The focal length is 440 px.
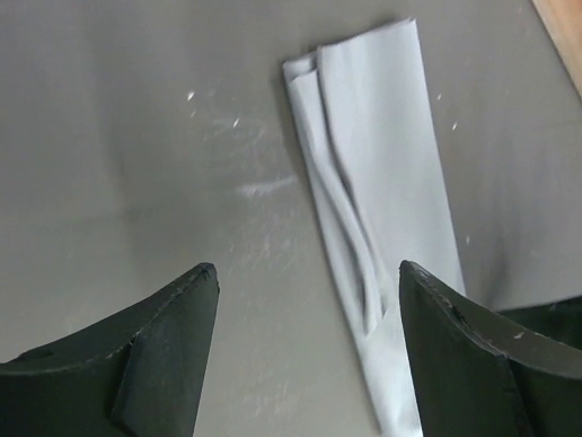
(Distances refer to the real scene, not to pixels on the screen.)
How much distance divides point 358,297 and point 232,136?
0.352 feet

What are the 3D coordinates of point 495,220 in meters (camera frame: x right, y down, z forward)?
(0.131, 0.001, 0.278)

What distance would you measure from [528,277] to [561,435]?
11.39 inches

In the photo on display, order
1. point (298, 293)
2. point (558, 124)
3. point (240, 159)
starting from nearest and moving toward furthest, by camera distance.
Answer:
point (240, 159), point (298, 293), point (558, 124)

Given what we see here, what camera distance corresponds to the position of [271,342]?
0.215 metres

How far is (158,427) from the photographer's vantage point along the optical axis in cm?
9.4

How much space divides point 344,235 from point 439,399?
0.406 feet

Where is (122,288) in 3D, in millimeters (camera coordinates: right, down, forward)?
(-66, 27, 175)

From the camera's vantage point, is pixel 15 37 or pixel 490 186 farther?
pixel 490 186

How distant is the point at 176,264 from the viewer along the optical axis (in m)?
0.183

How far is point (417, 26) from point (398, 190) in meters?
0.081

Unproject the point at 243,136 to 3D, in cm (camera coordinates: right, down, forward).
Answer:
(-2.0, -3.4, 18.5)

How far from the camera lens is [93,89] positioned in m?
0.154

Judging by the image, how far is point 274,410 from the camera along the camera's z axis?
0.225 metres

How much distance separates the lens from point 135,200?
170mm

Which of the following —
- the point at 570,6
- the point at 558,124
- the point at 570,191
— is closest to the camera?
the point at 570,6

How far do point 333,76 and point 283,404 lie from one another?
6.43 inches

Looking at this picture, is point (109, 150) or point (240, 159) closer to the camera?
point (109, 150)

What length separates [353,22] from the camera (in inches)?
7.76

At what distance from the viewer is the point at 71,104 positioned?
152 millimetres

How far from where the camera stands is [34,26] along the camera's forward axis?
14.3 centimetres

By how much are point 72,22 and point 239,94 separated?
63 mm

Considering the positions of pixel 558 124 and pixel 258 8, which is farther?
pixel 558 124
